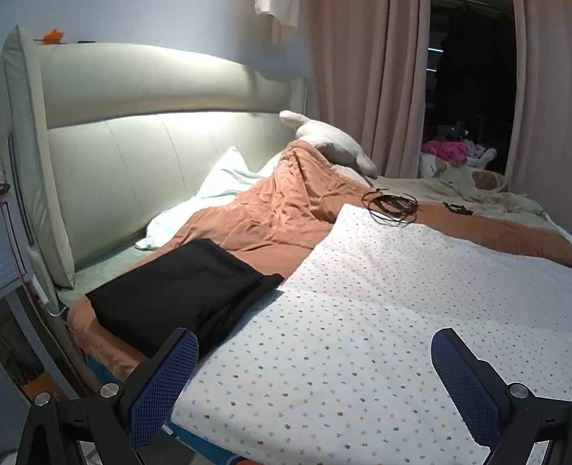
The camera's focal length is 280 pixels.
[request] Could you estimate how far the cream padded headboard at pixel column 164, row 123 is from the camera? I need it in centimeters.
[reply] Around 87.7 cm
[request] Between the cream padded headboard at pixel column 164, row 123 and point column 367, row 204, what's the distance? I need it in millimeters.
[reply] Around 809 mm
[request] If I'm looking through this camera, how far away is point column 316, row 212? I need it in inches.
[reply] Around 40.3 in
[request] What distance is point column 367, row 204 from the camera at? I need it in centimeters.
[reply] Around 103.8 cm
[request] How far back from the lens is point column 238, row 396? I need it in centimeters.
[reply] Around 33.8 cm
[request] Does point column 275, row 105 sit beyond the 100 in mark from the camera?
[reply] No
